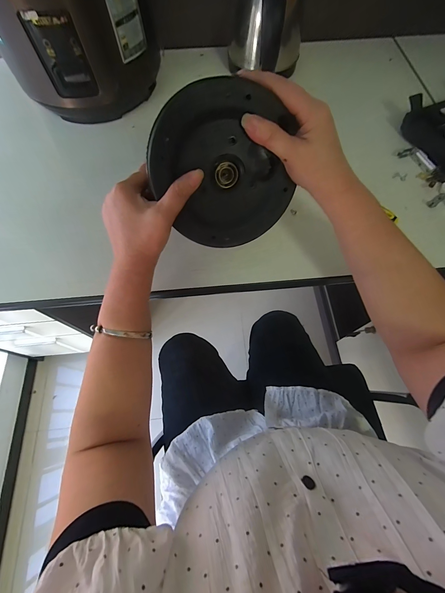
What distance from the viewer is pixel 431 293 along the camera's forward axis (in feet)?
0.873

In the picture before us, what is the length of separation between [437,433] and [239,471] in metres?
0.174

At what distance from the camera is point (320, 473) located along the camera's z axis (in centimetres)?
22.8

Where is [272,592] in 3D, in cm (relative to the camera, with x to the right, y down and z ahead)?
(2.9, 17.3, 15.2)

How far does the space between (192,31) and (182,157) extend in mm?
595

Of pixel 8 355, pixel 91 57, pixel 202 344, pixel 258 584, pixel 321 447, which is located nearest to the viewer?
pixel 258 584

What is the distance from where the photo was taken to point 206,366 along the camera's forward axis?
0.604 meters

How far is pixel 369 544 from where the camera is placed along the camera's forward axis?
178 mm

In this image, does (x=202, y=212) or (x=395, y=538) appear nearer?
(x=395, y=538)

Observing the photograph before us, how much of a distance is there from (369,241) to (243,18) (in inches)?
20.23

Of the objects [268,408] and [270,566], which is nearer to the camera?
[270,566]

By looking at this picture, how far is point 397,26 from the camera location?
74.4cm

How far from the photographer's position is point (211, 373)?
0.594m

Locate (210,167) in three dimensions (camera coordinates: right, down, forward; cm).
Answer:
(-1.2, -12.9, 26.0)

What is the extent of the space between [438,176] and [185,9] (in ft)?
2.064

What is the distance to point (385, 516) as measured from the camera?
0.187 metres

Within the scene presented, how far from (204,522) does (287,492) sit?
0.229ft

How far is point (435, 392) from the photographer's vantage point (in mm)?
250

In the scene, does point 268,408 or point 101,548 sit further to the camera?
point 268,408

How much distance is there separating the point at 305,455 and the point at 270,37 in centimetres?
61.5

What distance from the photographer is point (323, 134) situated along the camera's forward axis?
9.20 inches

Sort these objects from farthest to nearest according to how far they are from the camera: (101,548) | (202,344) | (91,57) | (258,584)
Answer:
(202,344), (91,57), (101,548), (258,584)

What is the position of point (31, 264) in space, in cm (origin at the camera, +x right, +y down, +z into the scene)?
(-82.9, -13.9, 112.8)
